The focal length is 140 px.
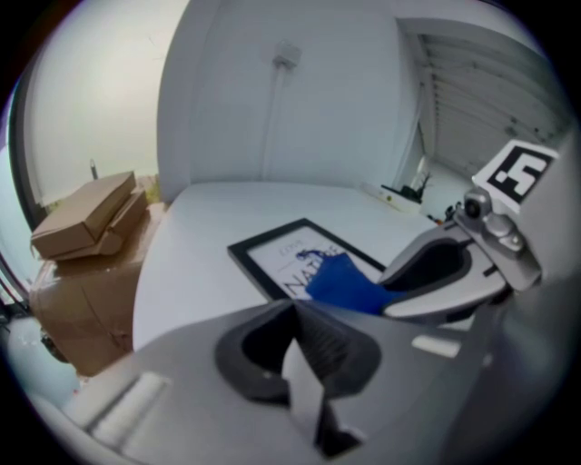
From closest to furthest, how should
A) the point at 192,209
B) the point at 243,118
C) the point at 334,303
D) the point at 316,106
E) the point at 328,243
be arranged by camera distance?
the point at 334,303 < the point at 328,243 < the point at 192,209 < the point at 243,118 < the point at 316,106

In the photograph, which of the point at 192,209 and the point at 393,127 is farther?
the point at 393,127

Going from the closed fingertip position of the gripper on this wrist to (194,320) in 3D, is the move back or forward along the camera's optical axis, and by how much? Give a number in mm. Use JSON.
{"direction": "back", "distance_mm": 20}

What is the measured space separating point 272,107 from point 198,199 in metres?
0.395

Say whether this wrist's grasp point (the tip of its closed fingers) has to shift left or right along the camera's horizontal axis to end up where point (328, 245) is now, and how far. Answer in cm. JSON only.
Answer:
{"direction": "right", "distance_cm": 4.7}

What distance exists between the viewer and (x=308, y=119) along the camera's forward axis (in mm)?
457

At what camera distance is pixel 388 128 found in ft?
2.109

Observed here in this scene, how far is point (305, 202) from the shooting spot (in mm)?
368

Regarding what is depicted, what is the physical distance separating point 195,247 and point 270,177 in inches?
17.03

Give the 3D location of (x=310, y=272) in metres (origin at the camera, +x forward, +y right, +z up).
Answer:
(0.153, 0.023, -0.046)

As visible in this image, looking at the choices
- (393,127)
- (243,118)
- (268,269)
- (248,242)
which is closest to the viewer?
(268,269)

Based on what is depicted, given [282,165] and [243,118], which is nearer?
[243,118]

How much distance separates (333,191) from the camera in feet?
1.822

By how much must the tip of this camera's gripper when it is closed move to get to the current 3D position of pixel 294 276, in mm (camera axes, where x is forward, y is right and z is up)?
(34, -4, 5)

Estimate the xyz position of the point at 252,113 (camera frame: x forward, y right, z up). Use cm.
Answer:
(35.2, -12.4, 38.5)

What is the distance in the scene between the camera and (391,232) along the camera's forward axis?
306 millimetres

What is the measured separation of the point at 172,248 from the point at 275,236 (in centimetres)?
14.3

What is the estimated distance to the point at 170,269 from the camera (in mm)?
123

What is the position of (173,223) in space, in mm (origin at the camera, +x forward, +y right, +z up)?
(188, -197, 14)

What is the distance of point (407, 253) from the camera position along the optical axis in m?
0.113

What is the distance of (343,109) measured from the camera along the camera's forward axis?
19.50 inches

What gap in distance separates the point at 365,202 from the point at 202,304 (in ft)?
1.975

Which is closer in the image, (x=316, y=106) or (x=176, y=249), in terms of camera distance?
(x=176, y=249)

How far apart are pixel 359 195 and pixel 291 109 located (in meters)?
0.465

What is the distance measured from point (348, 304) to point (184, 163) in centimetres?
49.1

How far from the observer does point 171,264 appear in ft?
0.419

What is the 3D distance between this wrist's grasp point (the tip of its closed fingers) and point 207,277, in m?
0.099
